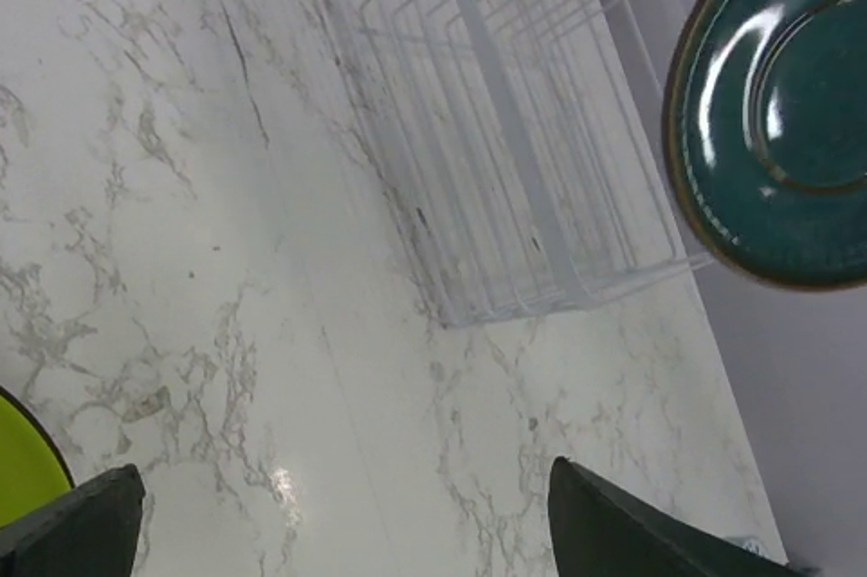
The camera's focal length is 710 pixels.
Query: To get to the dish rack at pixel x=485, y=154 in this view, which way must the dark teal-blue plate at pixel x=790, y=110 slide, left or right?
Result: left
Query: To reach the dish rack at pixel x=485, y=154, which is stationary, would the dark teal-blue plate at pixel x=790, y=110 move closer to the camera or farther from the camera?
Result: farther
